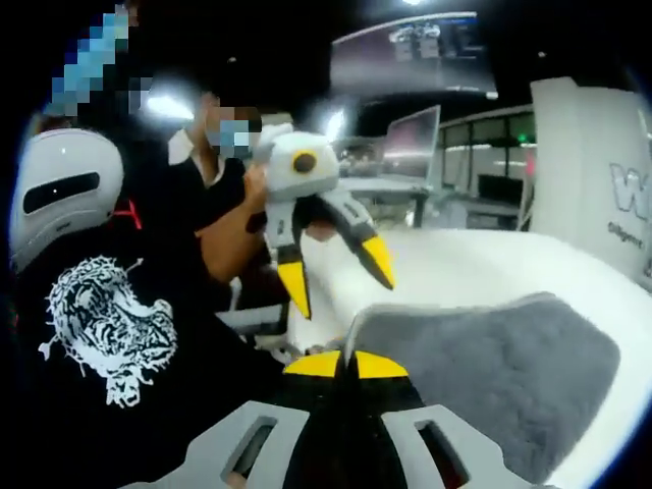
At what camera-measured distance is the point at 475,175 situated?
3398 mm

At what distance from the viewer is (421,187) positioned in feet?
1.773

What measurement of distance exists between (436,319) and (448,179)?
16.085ft

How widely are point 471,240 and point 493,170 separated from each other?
3689mm

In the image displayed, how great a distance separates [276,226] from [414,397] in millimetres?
190

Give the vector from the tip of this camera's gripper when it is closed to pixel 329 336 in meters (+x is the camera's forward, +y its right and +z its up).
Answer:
(0.071, -0.020, -0.026)

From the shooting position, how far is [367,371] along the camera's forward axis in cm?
9.0

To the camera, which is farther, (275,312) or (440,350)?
(275,312)

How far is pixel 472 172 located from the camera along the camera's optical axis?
11.365 feet

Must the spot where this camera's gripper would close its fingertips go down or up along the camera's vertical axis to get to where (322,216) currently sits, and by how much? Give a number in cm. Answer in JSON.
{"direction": "up", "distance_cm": 9.8}

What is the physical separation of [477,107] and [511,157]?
1.219m

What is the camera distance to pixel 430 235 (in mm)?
549

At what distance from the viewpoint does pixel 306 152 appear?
7.54 inches

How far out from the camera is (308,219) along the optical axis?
26.0 cm

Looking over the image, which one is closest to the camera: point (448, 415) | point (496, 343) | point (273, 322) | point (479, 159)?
point (448, 415)

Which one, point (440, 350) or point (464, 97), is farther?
point (464, 97)

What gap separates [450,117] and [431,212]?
9.884ft

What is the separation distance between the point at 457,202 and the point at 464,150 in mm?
2577

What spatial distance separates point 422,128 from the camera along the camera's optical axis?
0.537 metres

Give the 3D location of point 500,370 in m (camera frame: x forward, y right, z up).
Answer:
(0.126, 0.139, -0.101)

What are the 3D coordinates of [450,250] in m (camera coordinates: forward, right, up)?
(0.445, 0.255, 0.006)

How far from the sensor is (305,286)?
182mm

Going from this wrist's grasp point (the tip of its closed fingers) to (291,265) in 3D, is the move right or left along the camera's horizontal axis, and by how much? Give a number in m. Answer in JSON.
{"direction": "left", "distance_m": 0.053}

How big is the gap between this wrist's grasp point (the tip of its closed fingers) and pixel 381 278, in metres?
0.082

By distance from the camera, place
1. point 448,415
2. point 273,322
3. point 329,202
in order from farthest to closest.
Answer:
point 273,322, point 329,202, point 448,415

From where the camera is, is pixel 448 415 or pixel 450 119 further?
pixel 450 119

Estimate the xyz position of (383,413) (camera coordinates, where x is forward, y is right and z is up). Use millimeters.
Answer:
(60, 16, -57)
